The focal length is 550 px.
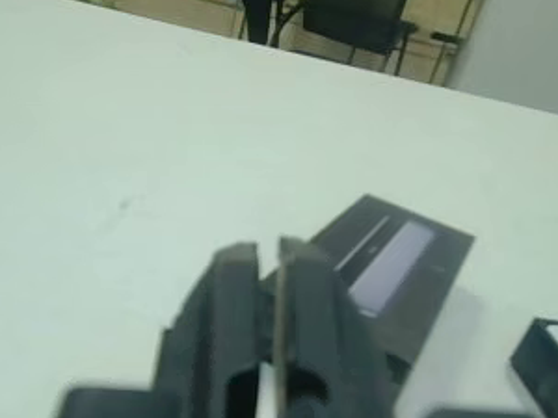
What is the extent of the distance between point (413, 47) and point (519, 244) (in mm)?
2421

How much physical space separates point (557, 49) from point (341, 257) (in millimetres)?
2476

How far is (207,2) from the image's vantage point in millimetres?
2524

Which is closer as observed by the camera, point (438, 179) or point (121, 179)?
point (121, 179)

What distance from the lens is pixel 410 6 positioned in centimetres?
251.3

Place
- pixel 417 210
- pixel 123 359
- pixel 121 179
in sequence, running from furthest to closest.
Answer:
1. pixel 417 210
2. pixel 121 179
3. pixel 123 359

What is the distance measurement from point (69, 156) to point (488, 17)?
2416 millimetres

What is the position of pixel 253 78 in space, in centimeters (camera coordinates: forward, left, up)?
(50.1, 2.2, 11.1)

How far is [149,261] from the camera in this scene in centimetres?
21.9

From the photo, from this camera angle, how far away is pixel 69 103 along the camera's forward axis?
356 millimetres

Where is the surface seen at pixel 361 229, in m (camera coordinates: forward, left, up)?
(0.228, -0.034, -0.009)

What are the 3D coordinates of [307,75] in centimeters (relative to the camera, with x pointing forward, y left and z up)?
(56.0, -2.8, 12.7)

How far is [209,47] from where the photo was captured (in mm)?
572

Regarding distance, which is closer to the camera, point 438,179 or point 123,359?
point 123,359

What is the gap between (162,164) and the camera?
1.003ft

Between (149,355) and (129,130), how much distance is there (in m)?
0.197

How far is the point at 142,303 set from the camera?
0.193 metres

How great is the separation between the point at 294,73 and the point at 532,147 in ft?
0.756

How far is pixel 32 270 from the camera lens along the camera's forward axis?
0.197 meters

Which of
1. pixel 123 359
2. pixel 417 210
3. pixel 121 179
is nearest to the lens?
pixel 123 359

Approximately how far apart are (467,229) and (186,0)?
2.433m

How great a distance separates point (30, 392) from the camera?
0.147 m
